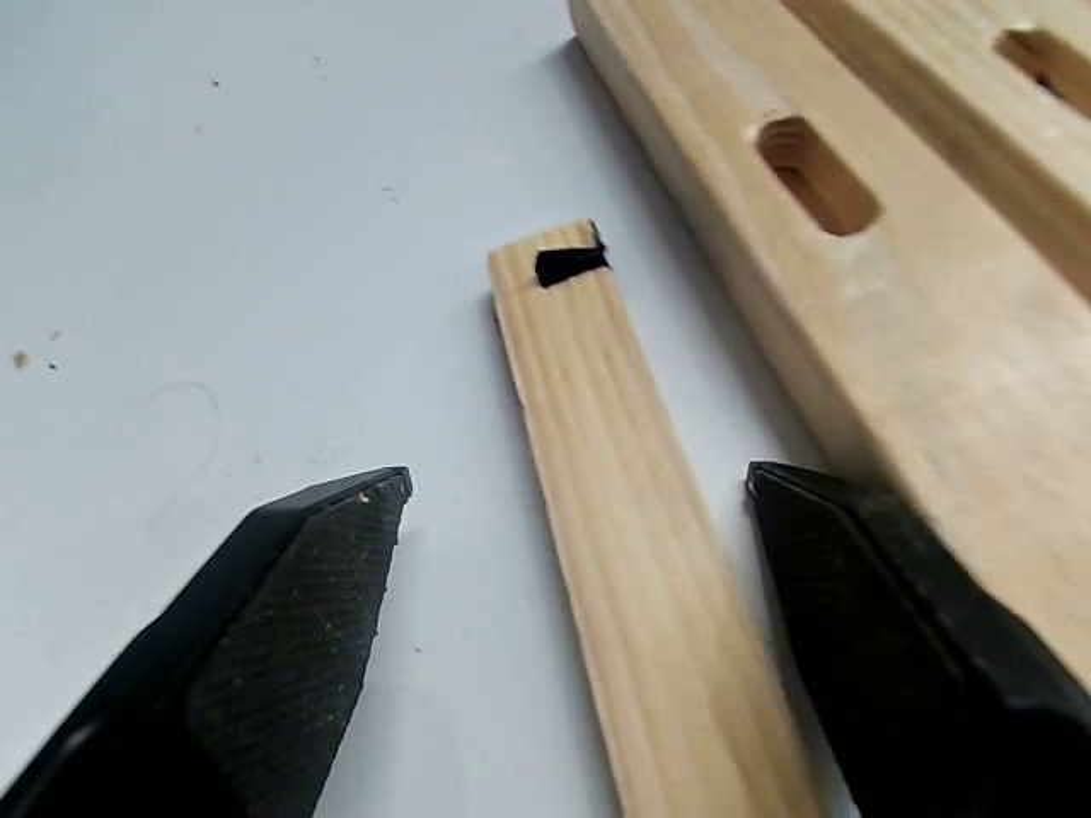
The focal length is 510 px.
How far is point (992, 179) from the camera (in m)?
0.10
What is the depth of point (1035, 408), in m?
0.08
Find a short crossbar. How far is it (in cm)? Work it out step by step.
Position in the image: (631, 564)
Opposite edges: (558, 555), (710, 516)
Size in pixels = sqrt((710 - 558)**2 + (555 - 516)**2) = 157 px
Real size ~ 2.6 cm
Depth = focal length * real size / size in pixels = 510 * 2.6 / 157 = 8.4 cm
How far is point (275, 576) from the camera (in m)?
0.06
